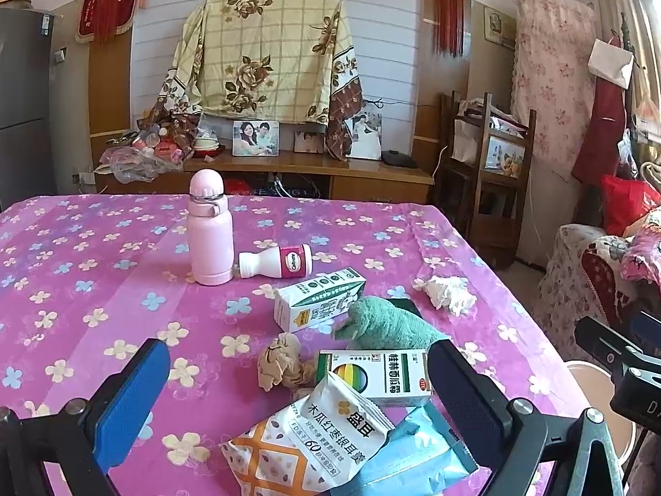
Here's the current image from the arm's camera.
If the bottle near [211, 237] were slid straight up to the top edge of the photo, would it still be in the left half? yes
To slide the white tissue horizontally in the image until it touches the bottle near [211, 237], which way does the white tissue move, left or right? left
